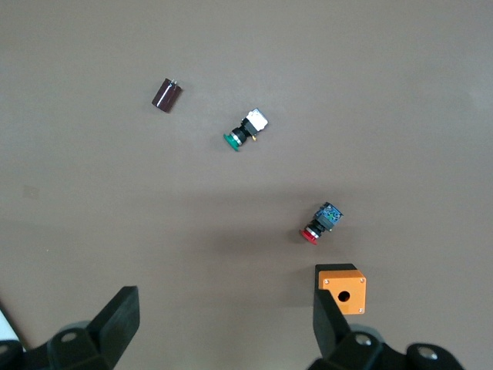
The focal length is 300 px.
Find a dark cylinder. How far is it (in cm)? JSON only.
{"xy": [166, 95], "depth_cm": 51.1}
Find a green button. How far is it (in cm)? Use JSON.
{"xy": [246, 130], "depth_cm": 52.2}
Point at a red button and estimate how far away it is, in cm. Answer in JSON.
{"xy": [320, 223], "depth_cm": 55.2}
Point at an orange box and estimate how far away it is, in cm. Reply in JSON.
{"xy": [341, 289], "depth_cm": 53.1}
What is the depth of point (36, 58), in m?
0.524
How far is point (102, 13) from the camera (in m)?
0.513
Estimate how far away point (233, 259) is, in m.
0.583
